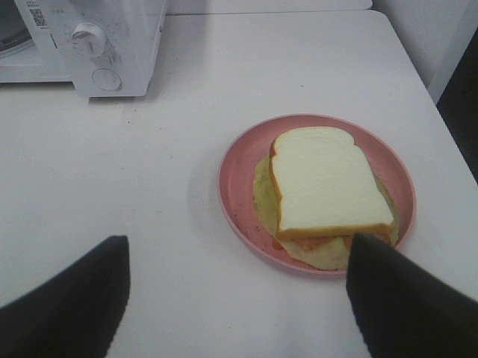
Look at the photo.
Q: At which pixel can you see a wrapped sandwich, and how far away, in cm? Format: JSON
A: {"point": null, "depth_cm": null}
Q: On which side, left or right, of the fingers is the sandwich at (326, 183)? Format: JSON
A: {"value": "right"}
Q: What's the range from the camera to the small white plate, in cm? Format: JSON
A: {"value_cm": null}
